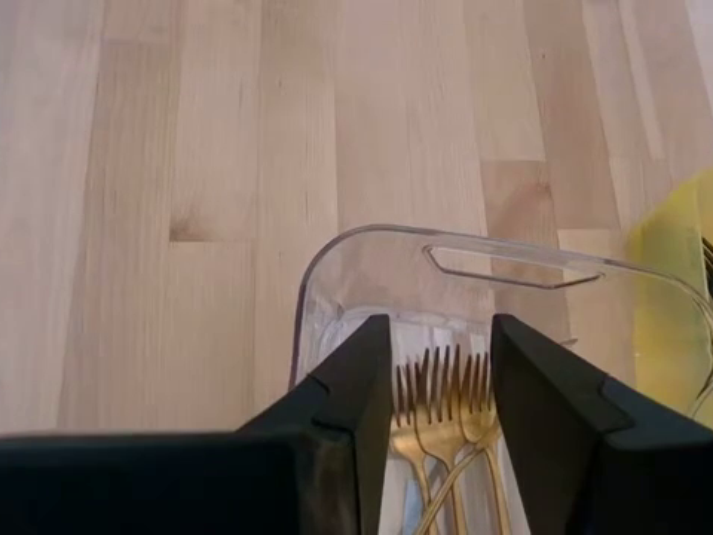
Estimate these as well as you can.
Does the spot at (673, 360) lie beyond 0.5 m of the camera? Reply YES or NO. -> NO
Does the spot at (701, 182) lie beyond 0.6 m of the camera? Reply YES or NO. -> NO
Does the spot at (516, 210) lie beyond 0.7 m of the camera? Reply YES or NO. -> NO
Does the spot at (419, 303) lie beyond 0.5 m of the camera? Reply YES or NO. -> NO
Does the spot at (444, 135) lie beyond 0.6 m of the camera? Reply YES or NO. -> NO
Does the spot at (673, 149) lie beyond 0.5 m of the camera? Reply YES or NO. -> NO
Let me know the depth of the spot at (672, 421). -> about 0.058 m
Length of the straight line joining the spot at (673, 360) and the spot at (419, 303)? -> about 0.141 m
